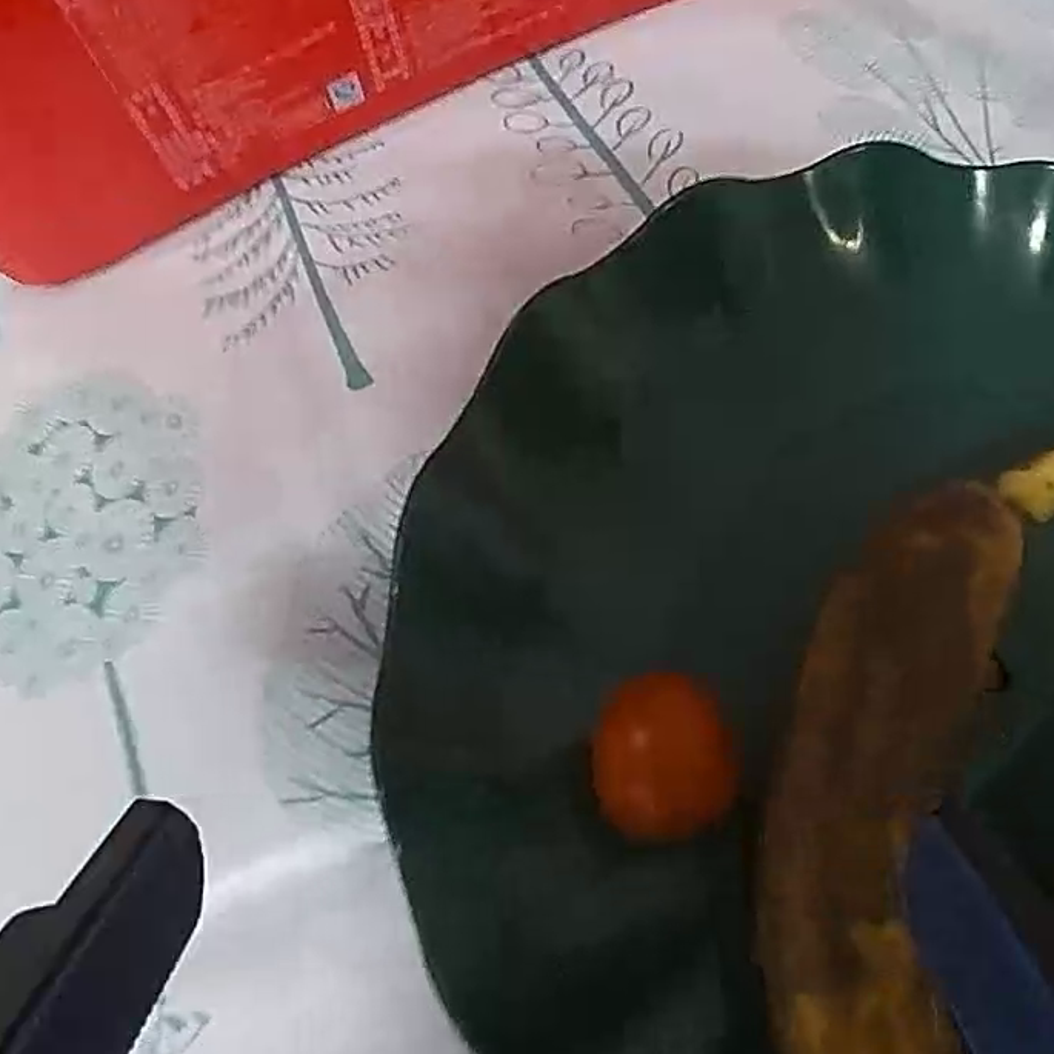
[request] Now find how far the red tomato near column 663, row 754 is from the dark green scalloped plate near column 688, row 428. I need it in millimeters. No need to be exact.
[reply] About 72mm apart.
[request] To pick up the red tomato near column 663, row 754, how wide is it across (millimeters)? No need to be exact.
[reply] Maybe 25mm.
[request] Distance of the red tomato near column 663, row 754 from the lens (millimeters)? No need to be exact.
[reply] Approximately 159mm.
